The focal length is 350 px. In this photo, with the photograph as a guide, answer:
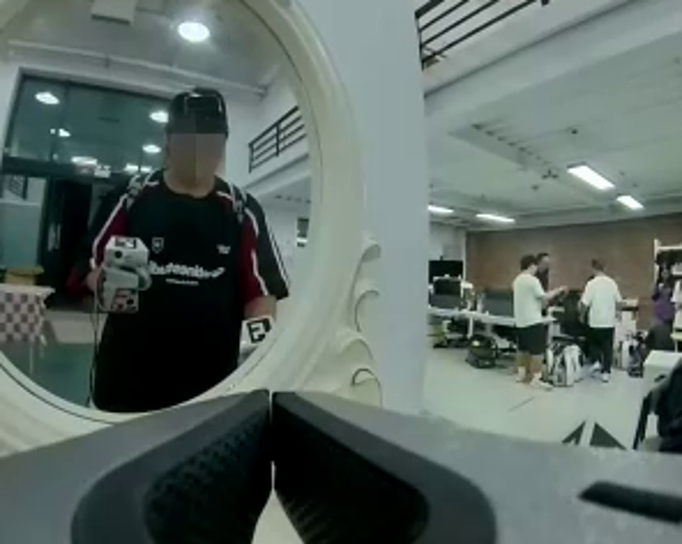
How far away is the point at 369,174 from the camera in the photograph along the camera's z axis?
1.638 feet

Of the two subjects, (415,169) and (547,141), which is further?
(547,141)

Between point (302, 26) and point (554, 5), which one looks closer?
point (302, 26)

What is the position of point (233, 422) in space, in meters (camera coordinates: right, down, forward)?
(-0.029, 0.043, 0.092)

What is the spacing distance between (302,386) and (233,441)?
34.8 cm

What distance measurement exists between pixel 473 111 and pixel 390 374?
2669 millimetres

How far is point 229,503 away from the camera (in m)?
0.09

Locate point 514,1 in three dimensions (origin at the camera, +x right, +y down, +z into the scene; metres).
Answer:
(1.557, -2.143, 2.326)

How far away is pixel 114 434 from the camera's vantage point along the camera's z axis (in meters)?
0.07

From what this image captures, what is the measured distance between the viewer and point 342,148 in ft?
1.49

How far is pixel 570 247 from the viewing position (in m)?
5.39

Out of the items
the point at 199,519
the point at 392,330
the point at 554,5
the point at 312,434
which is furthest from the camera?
the point at 554,5

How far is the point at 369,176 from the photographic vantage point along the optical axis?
49.9 centimetres

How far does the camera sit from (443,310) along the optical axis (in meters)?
5.79

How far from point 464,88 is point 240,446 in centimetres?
302.7

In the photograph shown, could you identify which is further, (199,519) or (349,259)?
(349,259)

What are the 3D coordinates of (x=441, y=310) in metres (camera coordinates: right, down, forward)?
(1.640, 0.630, 5.796)

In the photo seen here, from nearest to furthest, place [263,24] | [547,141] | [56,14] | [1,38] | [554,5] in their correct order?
[1,38]
[56,14]
[263,24]
[554,5]
[547,141]

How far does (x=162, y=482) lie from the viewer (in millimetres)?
61

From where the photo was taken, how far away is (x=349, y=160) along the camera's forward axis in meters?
0.46

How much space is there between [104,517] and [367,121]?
53.4 centimetres

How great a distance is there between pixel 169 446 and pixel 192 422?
13 mm

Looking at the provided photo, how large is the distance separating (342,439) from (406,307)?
0.49 m
